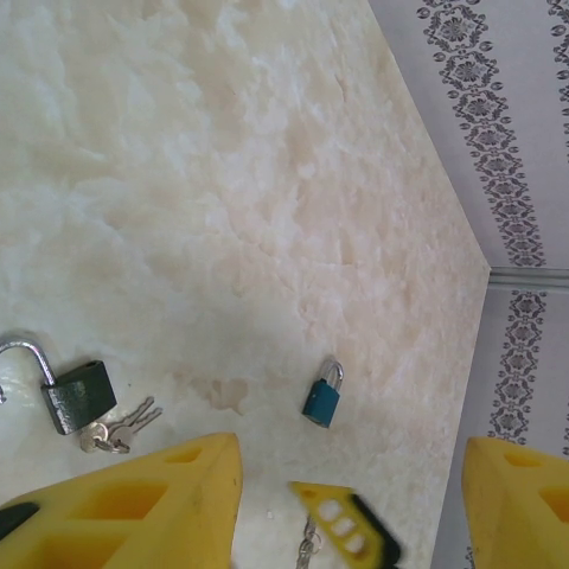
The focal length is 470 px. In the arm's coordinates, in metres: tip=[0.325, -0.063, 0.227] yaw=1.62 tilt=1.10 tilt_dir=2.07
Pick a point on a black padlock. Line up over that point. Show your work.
Black padlock: pixel (78, 396)
Going straight down, the gripper lands: left of the image
Error right in the image ~ 0.059 m
Error up in the image ~ -0.034 m
Image right, in the arm's axes = (cos(yaw), sin(yaw)) = (cos(1.62), sin(1.62)) = (-0.049, 0.999)
Image up, in the arm's axes = (-sin(yaw), cos(yaw)) = (-0.999, -0.049)
Move = error right * image right + error up * image up = 0.059 * (-0.049, 0.999) + (-0.034) * (-0.999, -0.049) = (0.031, 0.061) m
Goal = tip + move = (0.325, -0.063) + (0.031, 0.061) = (0.356, -0.002) m
Distance to move = sqrt(0.031**2 + 0.061**2) = 0.068 m
Lined up already (within 0.02 m)? 0.068 >= 0.02, so no
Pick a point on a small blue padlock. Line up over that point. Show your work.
Small blue padlock: pixel (324, 396)
Going straight down, the gripper lands: left of the image
Error right in the image ~ 0.290 m
Error up in the image ~ -0.090 m
Image right, in the arm's axes = (cos(yaw), sin(yaw)) = (cos(1.62), sin(1.62)) = (-0.049, 0.999)
Image up, in the arm's axes = (-sin(yaw), cos(yaw)) = (-0.999, -0.049)
Move = error right * image right + error up * image up = 0.290 * (-0.049, 0.999) + (-0.090) * (-0.999, -0.049) = (0.076, 0.294) m
Goal = tip + move = (0.325, -0.063) + (0.076, 0.294) = (0.401, 0.231) m
Distance to move = sqrt(0.076**2 + 0.294**2) = 0.304 m
Lined up already (within 0.02 m)? 0.304 >= 0.02, so no
